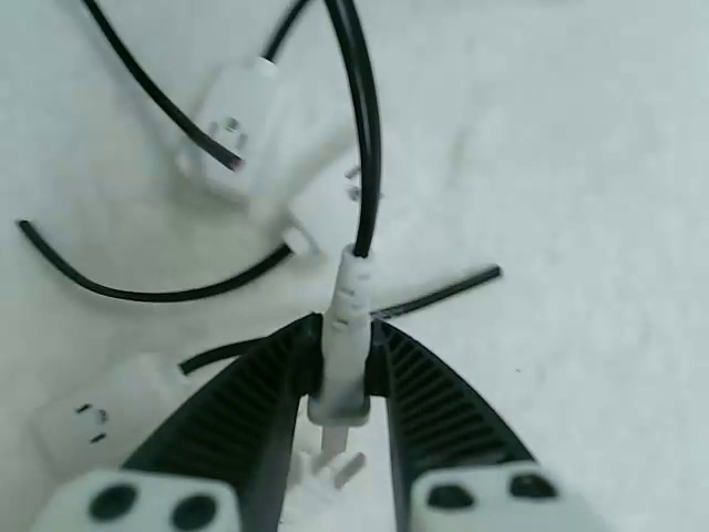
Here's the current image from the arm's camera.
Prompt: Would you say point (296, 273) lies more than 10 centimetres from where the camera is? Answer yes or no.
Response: yes

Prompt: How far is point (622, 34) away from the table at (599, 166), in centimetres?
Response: About 5.9 centimetres.

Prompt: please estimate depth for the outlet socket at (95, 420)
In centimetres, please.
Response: It's roughly 20.2 centimetres from the lens.

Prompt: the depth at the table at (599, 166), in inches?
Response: Approximately 8.1 inches.

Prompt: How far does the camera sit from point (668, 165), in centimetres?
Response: The depth is 20.6 centimetres.

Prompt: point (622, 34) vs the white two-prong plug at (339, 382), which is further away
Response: The more distant is point (622, 34).

